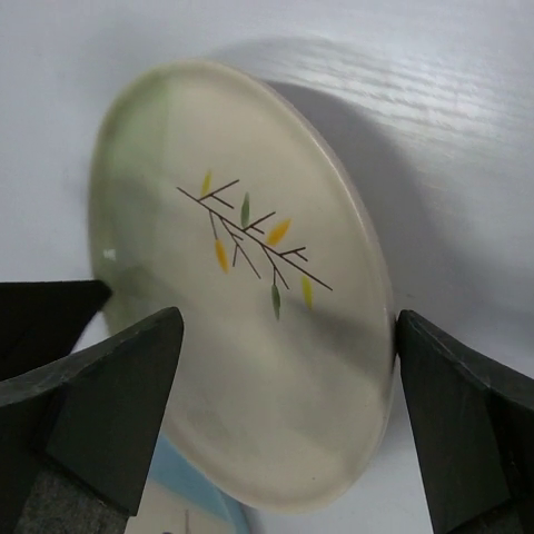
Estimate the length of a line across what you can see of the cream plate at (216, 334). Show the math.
Actual size: about 19.6 cm
Edges: (135, 82), (353, 483)
Size in pixels = sqrt((353 - 135)^2 + (483 - 82)^2) = 456 px
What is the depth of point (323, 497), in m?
0.185
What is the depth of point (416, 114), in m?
0.162
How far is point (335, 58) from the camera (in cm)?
17.2
